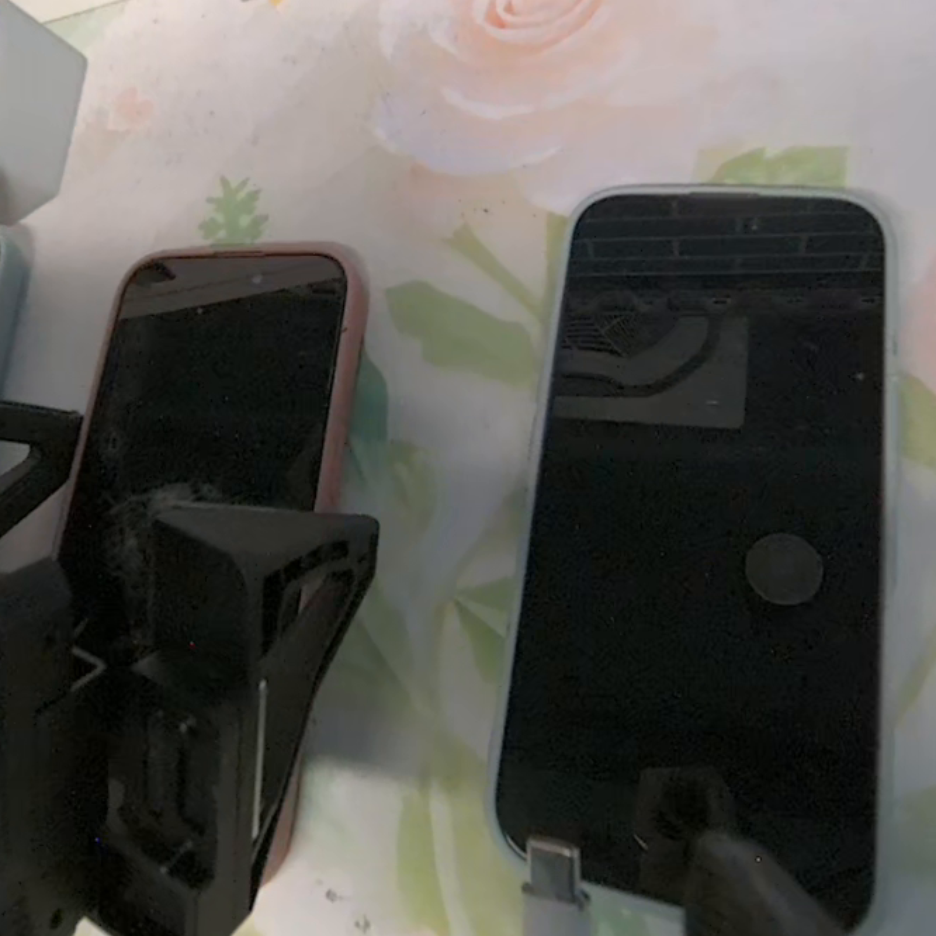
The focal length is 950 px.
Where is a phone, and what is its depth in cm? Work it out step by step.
Position in the image: (702, 575)
Edge pixels: (681, 883), (720, 189)
Size in pixels = sqrt((720 - 681)**2 + (883 - 189)**2) = 695 px
Actual size ~ 14.4 cm
Distance = focal length * actual size / size in pixels = 950 * 14.4 / 695 = 19.7 cm
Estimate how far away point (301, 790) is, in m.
0.217
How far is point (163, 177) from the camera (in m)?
0.305
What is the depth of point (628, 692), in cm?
19.8
